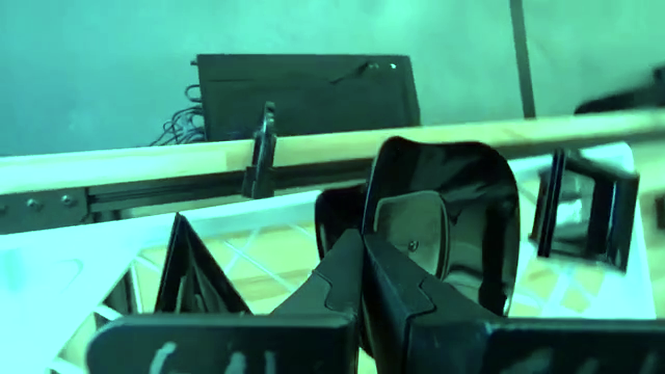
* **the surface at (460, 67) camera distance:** 124.7 cm.
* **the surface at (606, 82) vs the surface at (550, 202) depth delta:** 125.5 cm.
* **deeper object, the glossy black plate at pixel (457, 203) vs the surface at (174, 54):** The surface at (174, 54).
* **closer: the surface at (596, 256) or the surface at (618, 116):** The surface at (596, 256).
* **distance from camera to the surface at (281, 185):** 28.6 cm.
